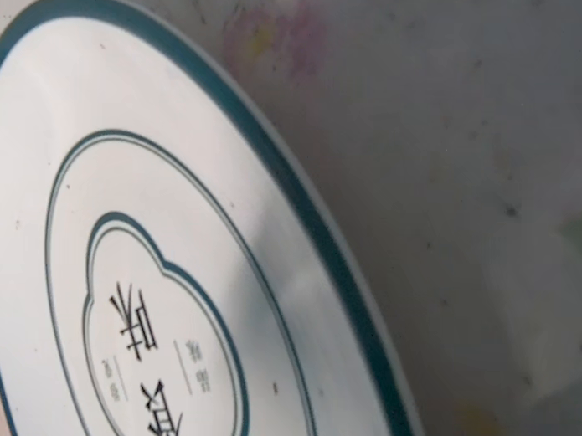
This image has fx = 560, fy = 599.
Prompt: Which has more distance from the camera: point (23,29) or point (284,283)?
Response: Point (23,29).

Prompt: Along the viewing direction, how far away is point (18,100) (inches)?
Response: 6 inches.

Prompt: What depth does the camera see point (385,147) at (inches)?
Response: 4 inches.

